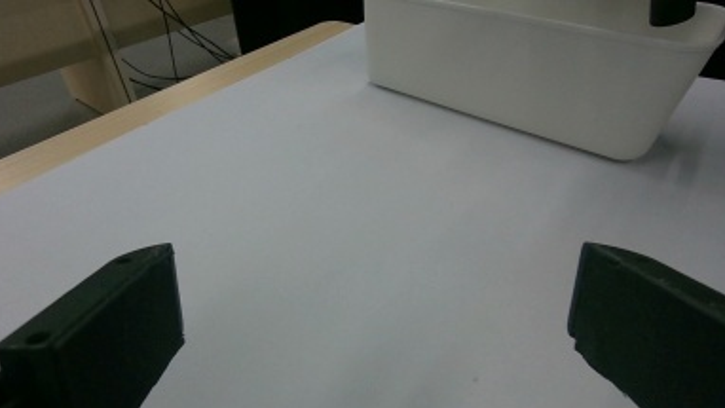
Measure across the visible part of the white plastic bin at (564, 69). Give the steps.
True size ≈ 25.6 cm
Opposite edges: (372, 79), (693, 79)
Size in pixels = 693 − 372 = 321 px
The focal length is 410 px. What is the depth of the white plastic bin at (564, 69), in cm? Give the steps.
Distance from the camera = focal length × true size ÷ size in pixels = 410 × 25.6 ÷ 321 = 32.7 cm
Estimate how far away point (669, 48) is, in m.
0.261
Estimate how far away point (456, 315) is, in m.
0.229
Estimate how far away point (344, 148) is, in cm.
35.4
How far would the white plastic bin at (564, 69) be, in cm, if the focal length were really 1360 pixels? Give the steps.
Distance from the camera = focal length × true size ÷ size in pixels = 1360 × 25.6 ÷ 321 = 108.5 cm
